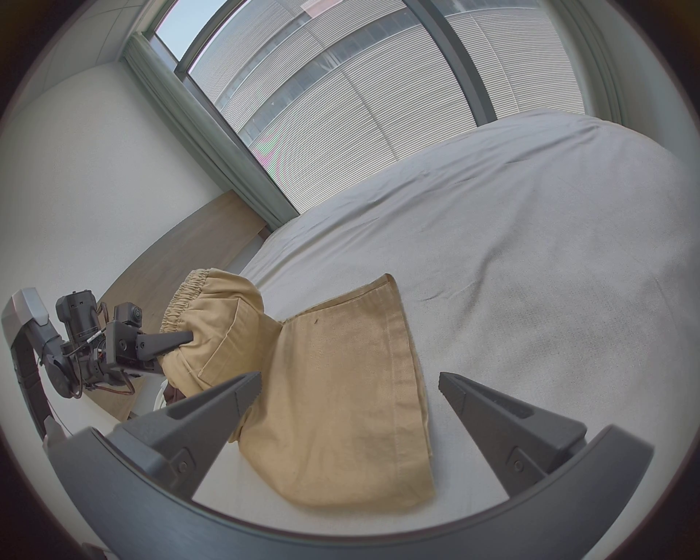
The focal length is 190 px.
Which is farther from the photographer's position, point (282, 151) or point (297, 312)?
point (282, 151)

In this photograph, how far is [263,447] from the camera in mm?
182

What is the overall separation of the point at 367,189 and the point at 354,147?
517 millimetres

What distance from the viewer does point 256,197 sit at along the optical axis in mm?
1207

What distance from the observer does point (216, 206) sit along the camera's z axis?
107.1cm

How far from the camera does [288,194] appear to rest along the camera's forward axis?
1307mm

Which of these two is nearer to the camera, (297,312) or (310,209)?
(297,312)

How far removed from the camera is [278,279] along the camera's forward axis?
0.56 m

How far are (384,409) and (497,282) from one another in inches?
6.89

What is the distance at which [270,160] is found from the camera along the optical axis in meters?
1.15

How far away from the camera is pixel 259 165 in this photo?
3.764 feet

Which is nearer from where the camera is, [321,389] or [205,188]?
[321,389]

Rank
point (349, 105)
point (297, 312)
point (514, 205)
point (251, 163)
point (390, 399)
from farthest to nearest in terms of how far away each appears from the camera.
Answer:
1. point (251, 163)
2. point (349, 105)
3. point (297, 312)
4. point (514, 205)
5. point (390, 399)

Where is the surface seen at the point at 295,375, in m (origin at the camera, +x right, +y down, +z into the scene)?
(-0.077, 0.135, 0.247)

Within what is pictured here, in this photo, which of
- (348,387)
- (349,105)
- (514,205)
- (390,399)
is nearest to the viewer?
(390,399)

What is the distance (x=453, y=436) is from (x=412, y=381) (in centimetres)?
6.1

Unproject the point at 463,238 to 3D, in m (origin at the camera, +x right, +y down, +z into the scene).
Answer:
(0.168, -0.061, 0.248)

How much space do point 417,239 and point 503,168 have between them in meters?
0.29

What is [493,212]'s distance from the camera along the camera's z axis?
24.5cm

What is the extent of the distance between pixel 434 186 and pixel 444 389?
1.566 feet

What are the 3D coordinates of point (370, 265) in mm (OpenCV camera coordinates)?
(38, -27, 337)

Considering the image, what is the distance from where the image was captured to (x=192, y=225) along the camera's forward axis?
91.0 centimetres

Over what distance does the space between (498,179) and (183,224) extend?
140.3 cm
